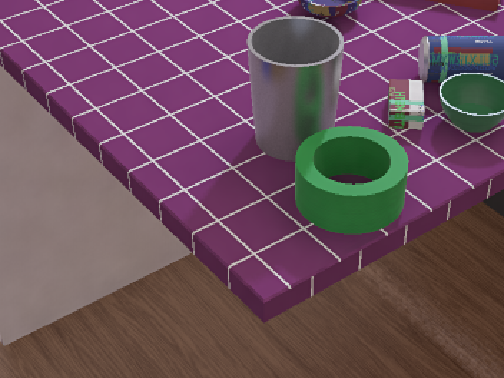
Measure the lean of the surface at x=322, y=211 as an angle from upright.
approximately 0°

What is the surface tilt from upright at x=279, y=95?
approximately 3°

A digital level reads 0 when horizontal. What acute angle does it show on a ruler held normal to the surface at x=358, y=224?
approximately 0°

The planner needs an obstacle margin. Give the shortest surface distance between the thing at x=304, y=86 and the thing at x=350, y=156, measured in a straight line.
approximately 0.6 inches

